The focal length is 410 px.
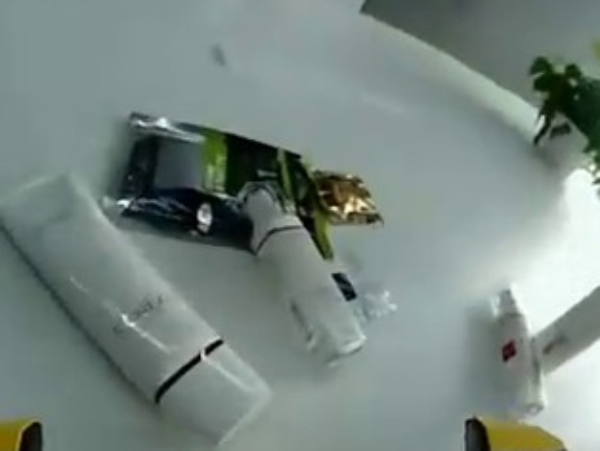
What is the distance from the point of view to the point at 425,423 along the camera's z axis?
0.228m

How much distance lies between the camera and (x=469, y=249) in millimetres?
393

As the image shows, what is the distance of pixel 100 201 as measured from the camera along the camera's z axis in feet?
0.768

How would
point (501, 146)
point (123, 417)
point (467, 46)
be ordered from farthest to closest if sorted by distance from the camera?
point (467, 46) → point (501, 146) → point (123, 417)

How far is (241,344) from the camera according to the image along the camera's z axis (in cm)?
21.4

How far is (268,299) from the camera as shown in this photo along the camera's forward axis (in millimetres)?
243

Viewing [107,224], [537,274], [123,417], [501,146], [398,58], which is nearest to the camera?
[123,417]

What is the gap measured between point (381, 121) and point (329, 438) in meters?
0.412

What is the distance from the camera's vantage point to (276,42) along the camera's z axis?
0.559 m

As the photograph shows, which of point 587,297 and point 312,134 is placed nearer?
point 587,297

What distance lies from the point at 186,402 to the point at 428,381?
0.563 feet

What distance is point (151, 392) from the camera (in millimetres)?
157

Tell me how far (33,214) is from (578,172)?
1.421m

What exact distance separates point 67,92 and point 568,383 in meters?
0.553

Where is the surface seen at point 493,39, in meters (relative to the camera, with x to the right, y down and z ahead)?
(1.409, -1.320, 2.428)

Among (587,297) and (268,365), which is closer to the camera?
(268,365)

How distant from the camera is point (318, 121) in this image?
43.1 cm

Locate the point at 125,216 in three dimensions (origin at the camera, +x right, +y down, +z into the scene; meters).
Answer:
(-0.108, -0.006, 0.236)

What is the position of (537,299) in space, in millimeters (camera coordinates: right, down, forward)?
(274, 79, 400)

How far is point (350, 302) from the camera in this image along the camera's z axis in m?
0.270

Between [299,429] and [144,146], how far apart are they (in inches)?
8.72

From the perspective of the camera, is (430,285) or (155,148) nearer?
(155,148)
